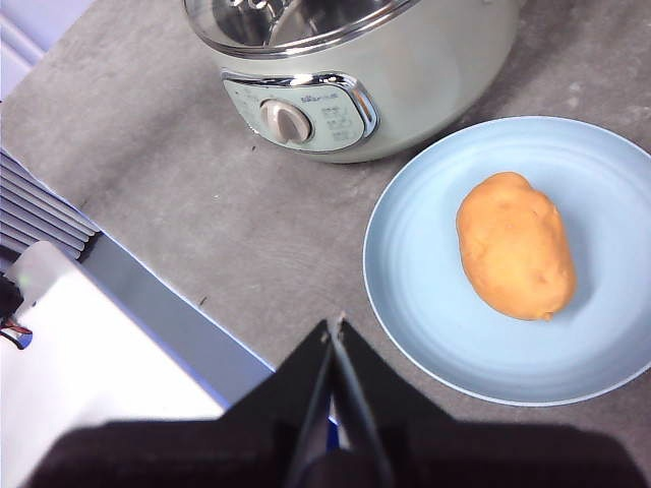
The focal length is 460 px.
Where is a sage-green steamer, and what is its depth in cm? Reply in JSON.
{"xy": [407, 81], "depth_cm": 30.5}
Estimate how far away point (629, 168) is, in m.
0.30
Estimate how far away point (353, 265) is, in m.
0.36
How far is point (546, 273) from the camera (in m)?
0.26
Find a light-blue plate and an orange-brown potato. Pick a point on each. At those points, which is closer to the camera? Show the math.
Light-blue plate: pixel (417, 273), depth ≈ 33.2 cm
Orange-brown potato: pixel (515, 246), depth ≈ 25.8 cm
Depths: 25.8 < 33.2
Answer: orange-brown potato
